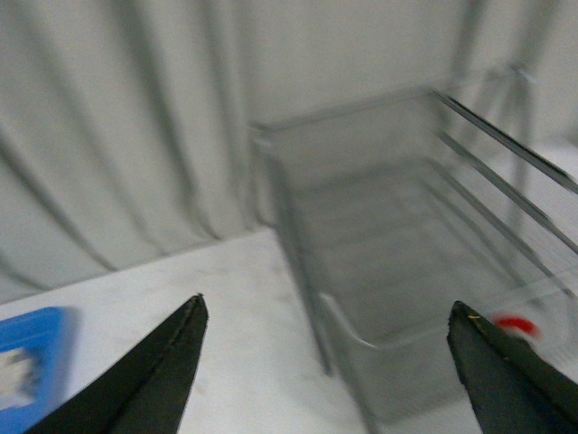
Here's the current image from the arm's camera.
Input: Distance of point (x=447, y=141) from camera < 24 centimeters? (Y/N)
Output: N
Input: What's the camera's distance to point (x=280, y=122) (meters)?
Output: 0.482 meters
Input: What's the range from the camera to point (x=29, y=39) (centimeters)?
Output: 34.8 centimeters
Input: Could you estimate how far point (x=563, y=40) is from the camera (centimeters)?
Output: 50.1 centimeters
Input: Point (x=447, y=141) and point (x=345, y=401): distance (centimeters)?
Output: 39.1 centimeters
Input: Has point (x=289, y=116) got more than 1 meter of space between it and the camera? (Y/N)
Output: N
